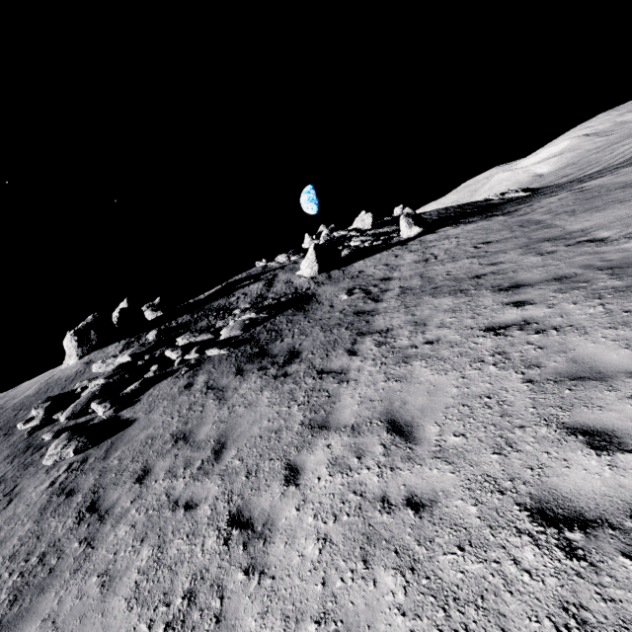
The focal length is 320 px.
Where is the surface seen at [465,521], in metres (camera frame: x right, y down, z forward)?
(1.52, 2.10, 3.22)

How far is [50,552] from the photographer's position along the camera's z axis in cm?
595

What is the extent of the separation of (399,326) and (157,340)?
45.8 feet

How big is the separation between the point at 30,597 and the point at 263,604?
4.62 meters

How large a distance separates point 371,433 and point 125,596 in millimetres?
4187

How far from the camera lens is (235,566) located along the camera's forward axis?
13.5ft

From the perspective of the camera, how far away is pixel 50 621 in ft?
15.1

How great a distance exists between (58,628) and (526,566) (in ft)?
20.0

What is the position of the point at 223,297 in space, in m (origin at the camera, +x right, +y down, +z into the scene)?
(-6.46, -1.28, 22.11)

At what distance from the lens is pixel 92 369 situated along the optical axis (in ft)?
52.9

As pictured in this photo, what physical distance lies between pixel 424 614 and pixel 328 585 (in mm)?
1060

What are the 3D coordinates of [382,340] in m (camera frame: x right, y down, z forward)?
(1.83, 0.66, 8.67)

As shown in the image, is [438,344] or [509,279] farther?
[509,279]

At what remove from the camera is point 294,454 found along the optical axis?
5.73 meters

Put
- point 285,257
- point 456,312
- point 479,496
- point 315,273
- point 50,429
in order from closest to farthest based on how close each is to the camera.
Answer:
point 479,496
point 456,312
point 50,429
point 315,273
point 285,257

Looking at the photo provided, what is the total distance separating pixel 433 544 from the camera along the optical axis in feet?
10.4

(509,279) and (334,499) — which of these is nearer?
(334,499)

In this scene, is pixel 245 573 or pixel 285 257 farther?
pixel 285 257

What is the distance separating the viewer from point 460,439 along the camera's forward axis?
4.20m

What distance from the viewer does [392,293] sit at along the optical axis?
12.5m

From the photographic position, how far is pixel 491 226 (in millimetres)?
17219

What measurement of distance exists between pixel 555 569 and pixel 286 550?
287 cm

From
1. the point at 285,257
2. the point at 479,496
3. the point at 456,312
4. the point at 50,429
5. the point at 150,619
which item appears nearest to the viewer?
the point at 479,496
